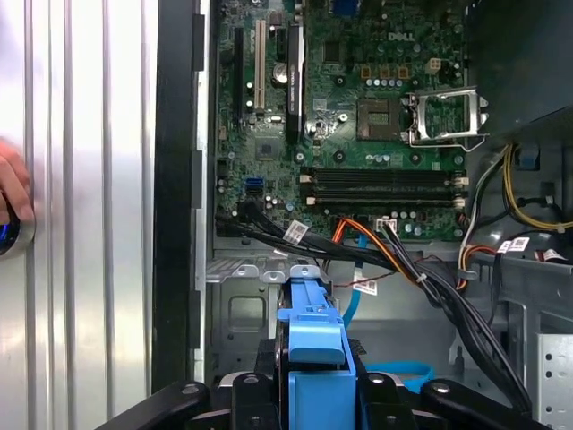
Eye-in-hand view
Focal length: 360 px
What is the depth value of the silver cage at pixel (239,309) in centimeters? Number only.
36.1
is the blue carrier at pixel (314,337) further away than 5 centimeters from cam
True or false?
True.
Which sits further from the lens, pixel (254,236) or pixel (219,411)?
pixel (254,236)
